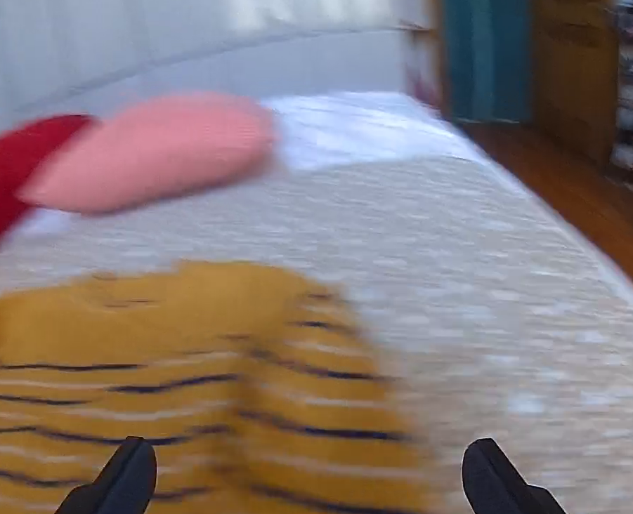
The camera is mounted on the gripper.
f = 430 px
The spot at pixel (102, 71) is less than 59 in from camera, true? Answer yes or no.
No
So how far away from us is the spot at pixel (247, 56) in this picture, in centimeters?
It's about 195.9 cm away.
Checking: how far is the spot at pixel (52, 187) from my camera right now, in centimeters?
Estimated at 61.1 cm.
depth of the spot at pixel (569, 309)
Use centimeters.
About 34.6 cm from the camera.
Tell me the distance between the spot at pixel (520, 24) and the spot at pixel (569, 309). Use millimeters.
That's roughly 3119 mm.
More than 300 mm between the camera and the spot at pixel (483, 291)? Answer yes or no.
Yes
